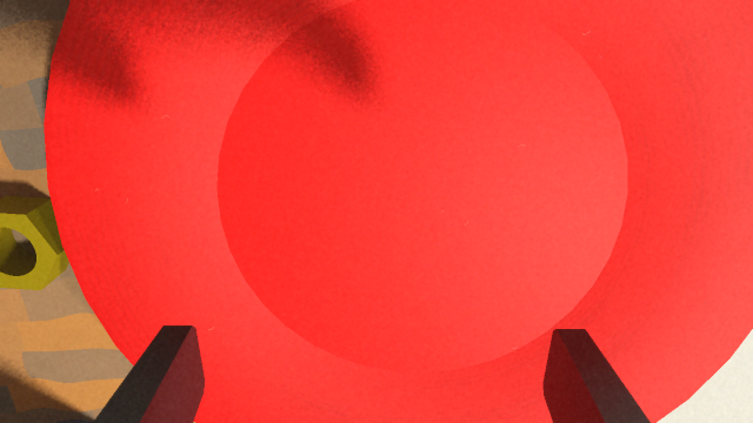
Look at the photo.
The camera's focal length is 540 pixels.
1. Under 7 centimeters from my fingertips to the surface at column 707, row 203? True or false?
false
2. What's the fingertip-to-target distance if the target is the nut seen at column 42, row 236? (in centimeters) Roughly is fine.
around 16 centimeters
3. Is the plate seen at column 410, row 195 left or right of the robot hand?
right
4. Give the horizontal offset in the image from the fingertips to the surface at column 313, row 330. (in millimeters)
left 26 millimeters
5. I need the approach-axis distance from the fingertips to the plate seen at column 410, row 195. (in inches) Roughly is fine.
around 4 inches
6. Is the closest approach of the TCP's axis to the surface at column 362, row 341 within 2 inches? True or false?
false
